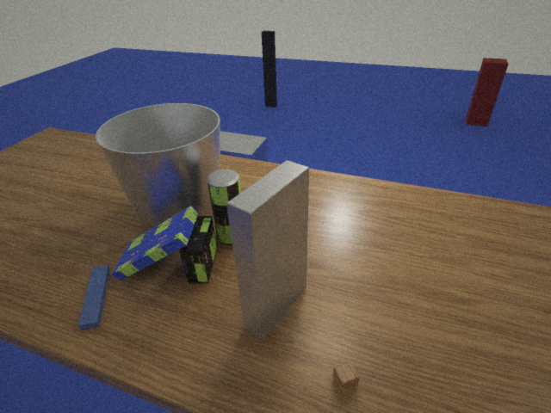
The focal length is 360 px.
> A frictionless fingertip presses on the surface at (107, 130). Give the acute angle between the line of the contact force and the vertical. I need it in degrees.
82
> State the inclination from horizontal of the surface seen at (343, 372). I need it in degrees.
1
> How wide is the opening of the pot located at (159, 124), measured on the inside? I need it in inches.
8.1
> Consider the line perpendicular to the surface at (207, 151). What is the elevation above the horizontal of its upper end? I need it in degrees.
8
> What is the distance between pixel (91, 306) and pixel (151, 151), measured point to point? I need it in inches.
13.4
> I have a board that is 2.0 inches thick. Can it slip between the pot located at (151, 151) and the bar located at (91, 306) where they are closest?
Yes.
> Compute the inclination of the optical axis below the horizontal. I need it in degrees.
36
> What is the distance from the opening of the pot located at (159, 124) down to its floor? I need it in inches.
7.1
